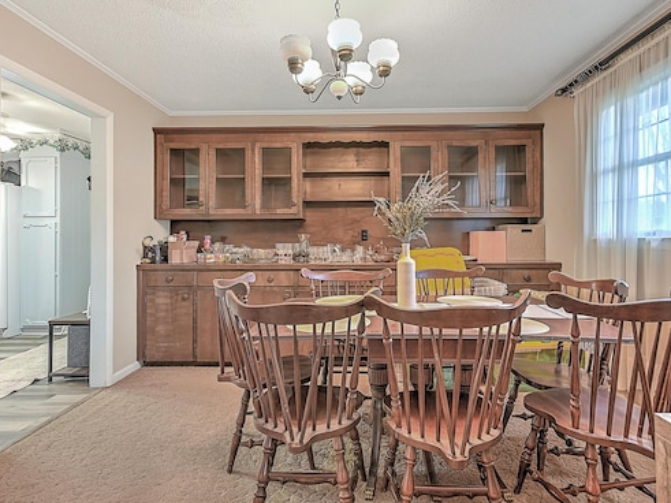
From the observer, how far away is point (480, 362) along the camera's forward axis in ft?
4.40

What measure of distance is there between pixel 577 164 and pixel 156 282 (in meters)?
3.80

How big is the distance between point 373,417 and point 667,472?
1.33 meters

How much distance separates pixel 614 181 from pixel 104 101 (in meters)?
3.91

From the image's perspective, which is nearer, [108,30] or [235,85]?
[108,30]

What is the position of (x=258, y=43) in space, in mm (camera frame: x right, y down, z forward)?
(-522, -1433, 2769)

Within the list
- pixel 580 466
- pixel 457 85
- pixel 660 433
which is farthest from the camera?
pixel 457 85

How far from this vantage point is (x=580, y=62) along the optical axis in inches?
120

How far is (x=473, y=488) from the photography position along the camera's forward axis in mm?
1503

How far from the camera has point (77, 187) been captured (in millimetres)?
5257

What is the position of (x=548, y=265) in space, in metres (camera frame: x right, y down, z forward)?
(1.95, 0.13, 3.61)

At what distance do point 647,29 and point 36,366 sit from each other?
5468mm

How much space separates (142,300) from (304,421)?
282cm

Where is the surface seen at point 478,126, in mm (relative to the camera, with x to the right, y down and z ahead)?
(1435, -1249, 3951)

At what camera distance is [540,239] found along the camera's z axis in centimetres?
387

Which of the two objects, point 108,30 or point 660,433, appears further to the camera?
point 108,30

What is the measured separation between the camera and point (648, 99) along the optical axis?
247 centimetres

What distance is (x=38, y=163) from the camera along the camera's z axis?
5.20m

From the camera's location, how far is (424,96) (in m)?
3.77

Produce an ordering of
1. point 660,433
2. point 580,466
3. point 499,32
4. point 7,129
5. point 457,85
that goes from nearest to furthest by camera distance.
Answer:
1. point 660,433
2. point 580,466
3. point 499,32
4. point 457,85
5. point 7,129

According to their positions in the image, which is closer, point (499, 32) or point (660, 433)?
point (660, 433)

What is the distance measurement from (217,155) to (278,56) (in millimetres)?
1450

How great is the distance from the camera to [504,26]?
2.52 m
